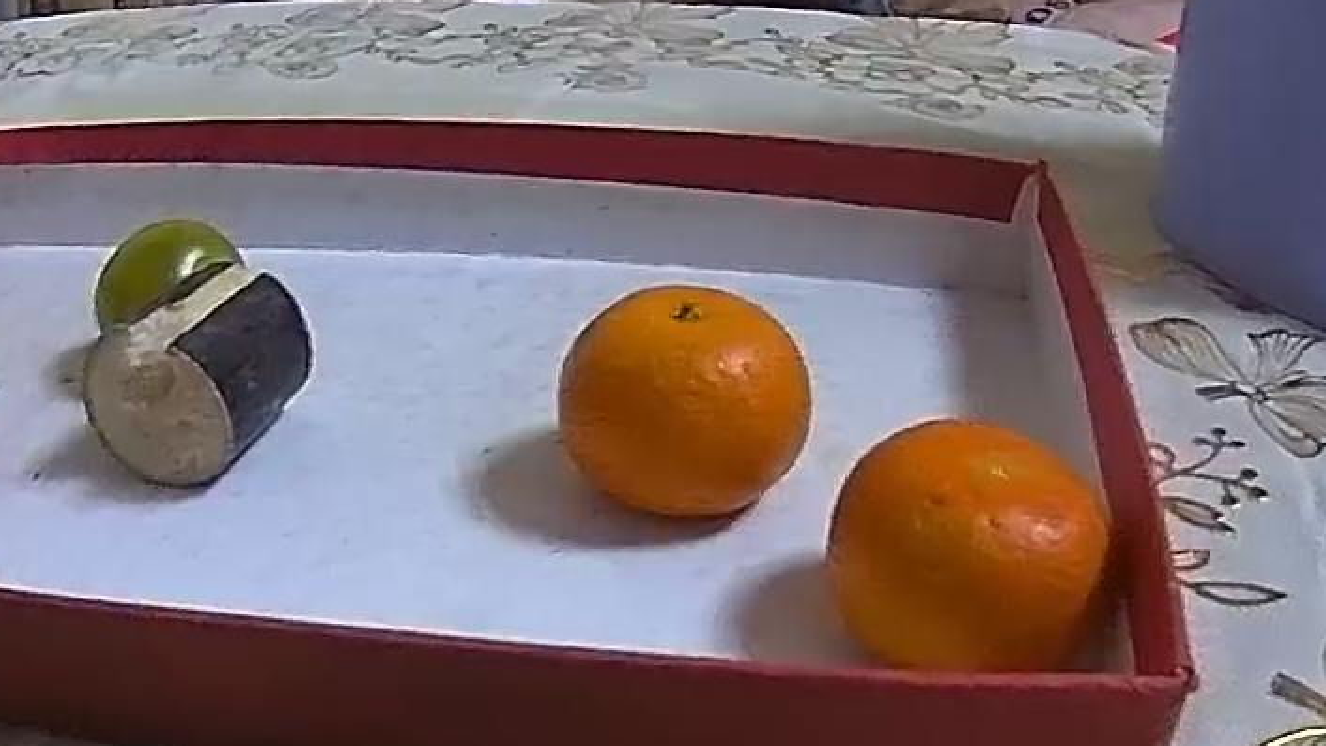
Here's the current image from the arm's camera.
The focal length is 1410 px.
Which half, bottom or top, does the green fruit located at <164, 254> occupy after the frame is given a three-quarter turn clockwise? Bottom
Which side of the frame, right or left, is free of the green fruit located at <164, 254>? Right
